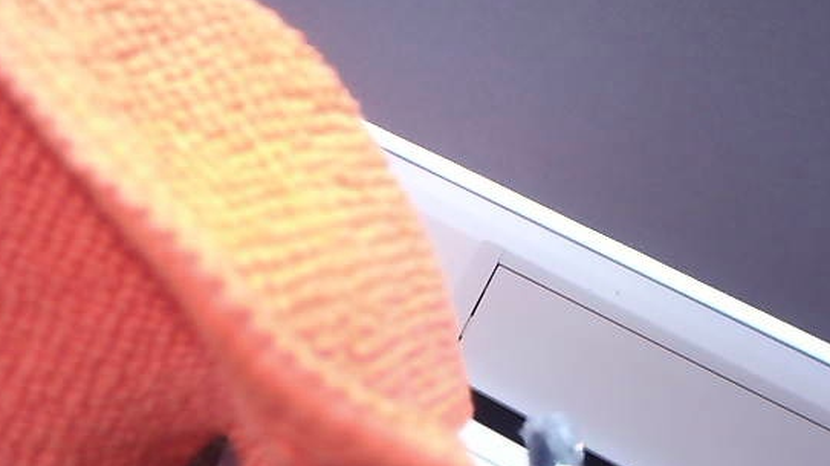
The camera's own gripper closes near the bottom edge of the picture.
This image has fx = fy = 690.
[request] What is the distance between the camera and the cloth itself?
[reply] Estimated at 7.3 cm.
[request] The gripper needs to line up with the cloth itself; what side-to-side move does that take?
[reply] From here, 1.8 cm left.
